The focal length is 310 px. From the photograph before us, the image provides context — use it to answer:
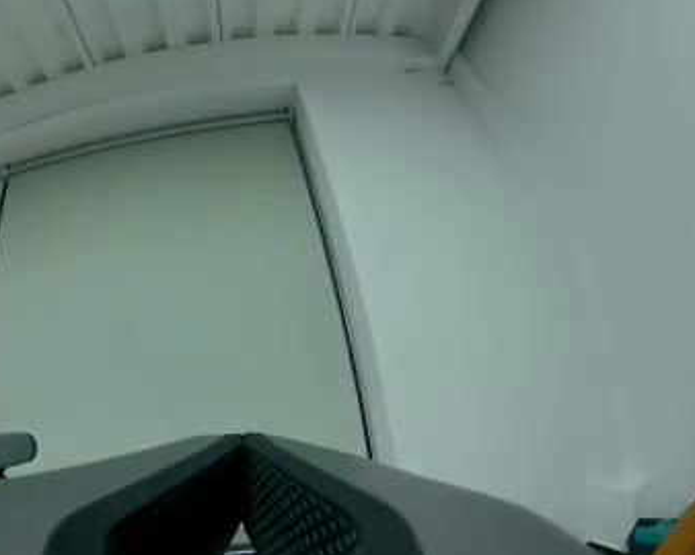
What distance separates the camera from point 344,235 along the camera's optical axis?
1249 mm

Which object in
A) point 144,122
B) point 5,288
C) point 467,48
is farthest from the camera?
point 467,48

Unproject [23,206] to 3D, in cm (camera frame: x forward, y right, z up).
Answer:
(109.6, -175.7, 43.1)

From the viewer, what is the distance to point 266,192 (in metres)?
1.449

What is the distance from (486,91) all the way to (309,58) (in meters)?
0.971

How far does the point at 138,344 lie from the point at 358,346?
91.5cm

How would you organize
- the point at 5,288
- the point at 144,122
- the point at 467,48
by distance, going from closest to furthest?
the point at 5,288 < the point at 144,122 < the point at 467,48

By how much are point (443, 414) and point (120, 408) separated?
1247 millimetres

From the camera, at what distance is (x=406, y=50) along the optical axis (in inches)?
65.60

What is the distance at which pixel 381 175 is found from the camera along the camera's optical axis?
137.5 centimetres

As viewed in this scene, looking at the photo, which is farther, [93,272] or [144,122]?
[144,122]

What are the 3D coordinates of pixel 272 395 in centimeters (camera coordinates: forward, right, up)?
(115.3, -27.5, -46.8)

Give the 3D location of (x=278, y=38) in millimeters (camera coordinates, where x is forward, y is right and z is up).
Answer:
(1476, -294, 1344)

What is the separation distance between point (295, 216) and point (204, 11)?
1188 mm

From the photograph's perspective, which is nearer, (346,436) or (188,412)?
(188,412)

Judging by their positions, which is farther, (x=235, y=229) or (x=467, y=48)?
(x=467, y=48)

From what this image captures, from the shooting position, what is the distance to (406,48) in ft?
5.493

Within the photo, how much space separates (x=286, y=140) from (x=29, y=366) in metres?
1.743

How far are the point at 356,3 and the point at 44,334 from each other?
2322 mm

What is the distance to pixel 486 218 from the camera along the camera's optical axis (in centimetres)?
144.2

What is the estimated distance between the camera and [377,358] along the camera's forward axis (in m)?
1.095

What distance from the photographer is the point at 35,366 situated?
894mm

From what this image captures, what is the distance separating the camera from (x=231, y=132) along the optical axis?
153.6cm
